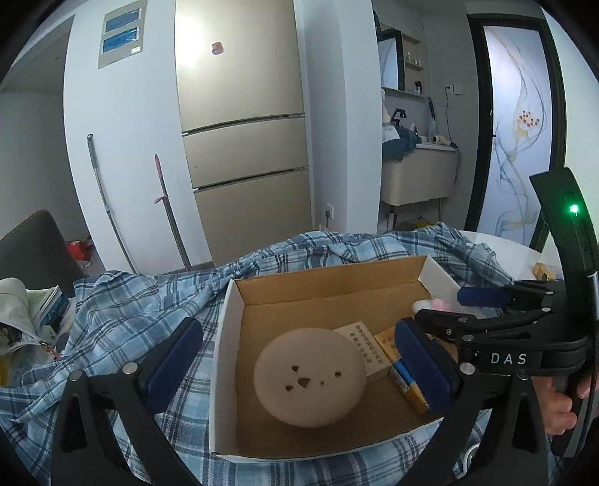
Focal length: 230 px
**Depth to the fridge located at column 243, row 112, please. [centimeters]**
Approx. 78.5 centimeters

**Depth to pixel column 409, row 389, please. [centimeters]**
Approx. 14.4 centimeters

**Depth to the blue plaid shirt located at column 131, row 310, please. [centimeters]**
Approx. 24.2 centimeters

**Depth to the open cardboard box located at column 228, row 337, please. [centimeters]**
Approx. 19.1 centimeters

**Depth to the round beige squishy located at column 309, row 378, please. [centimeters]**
Approx. 14.3 centimeters

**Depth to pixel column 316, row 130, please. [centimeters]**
Approx. 135.0 centimeters

